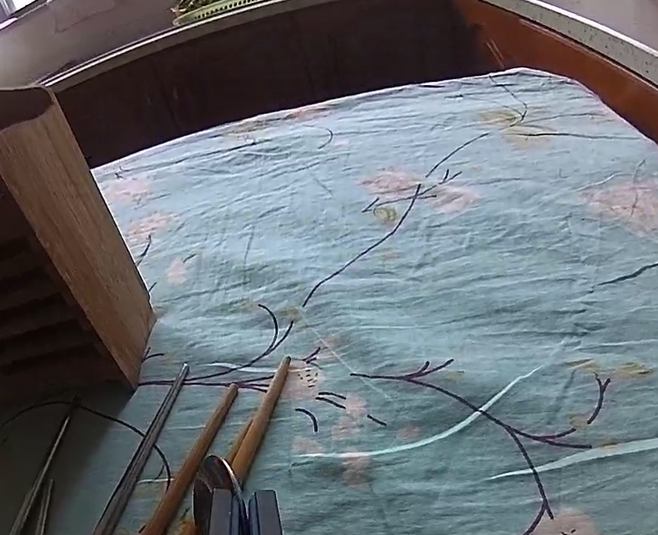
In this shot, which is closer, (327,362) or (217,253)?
(327,362)

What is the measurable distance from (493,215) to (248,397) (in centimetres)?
17.2

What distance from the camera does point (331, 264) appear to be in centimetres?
27.8

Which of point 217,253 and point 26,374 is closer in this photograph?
point 26,374

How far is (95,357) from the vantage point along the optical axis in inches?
8.73

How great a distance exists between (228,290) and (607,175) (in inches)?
10.04

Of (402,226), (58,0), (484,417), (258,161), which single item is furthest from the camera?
(58,0)

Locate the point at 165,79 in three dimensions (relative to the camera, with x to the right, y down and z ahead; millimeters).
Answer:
(-373, -473, 1157)

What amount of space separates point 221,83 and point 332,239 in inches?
39.83

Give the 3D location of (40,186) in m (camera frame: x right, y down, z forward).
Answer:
(-0.117, -0.039, 0.189)

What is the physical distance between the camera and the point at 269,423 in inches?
7.90

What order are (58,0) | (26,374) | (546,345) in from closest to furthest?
(546,345) < (26,374) < (58,0)

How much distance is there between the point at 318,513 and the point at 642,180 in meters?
0.288

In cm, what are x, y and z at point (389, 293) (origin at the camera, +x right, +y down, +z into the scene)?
(2.9, 1.2, 25.0)

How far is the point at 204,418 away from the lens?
0.690 ft

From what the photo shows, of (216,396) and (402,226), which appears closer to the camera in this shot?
(216,396)

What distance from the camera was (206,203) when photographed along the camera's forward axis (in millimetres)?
377

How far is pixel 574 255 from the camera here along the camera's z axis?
246 millimetres

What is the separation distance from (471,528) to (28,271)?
7.84 inches

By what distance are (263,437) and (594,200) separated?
235 mm

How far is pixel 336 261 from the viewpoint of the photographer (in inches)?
11.05

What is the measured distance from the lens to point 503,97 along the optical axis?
439mm

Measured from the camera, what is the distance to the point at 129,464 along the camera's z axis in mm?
194
